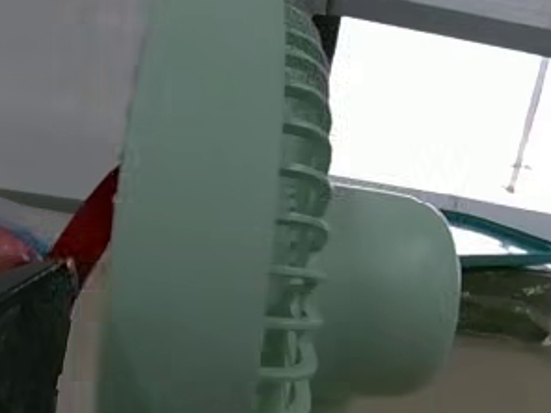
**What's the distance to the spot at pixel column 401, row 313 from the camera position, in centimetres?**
14.5 cm.

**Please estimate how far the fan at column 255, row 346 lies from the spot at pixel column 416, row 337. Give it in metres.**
0.064 m.

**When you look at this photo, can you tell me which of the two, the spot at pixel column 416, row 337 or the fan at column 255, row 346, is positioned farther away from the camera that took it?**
The spot at pixel column 416, row 337.

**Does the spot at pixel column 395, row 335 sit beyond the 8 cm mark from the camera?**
Yes.

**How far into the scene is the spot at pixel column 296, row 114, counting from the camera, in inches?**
4.3 in.

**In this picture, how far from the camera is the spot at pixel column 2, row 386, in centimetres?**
7.5 cm.

